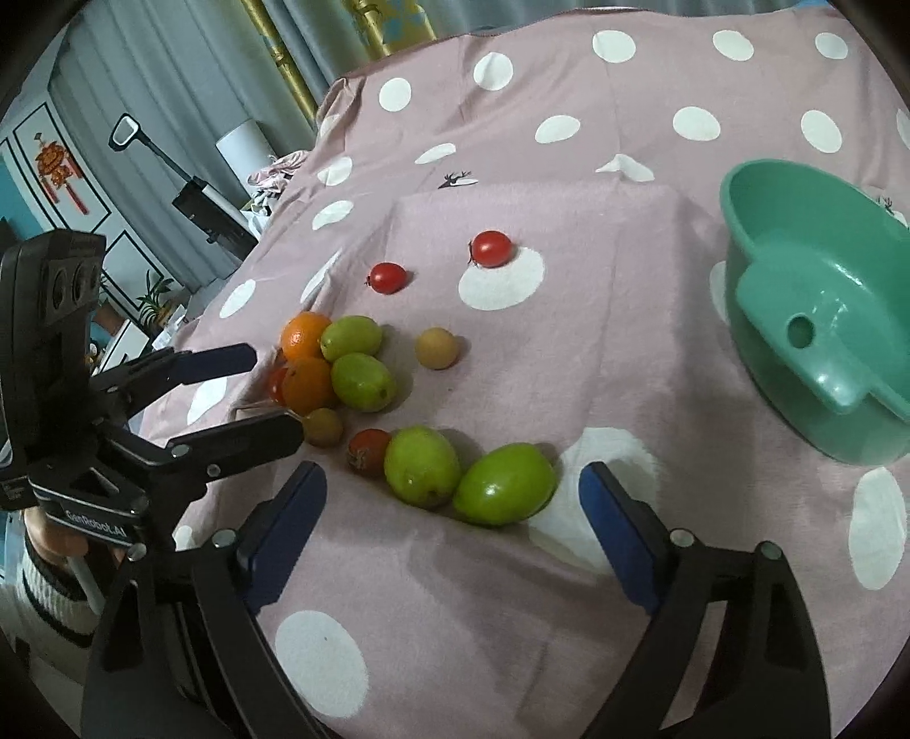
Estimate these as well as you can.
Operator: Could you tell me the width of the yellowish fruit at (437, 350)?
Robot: about 2.8cm
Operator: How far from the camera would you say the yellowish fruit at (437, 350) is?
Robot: about 21.3cm
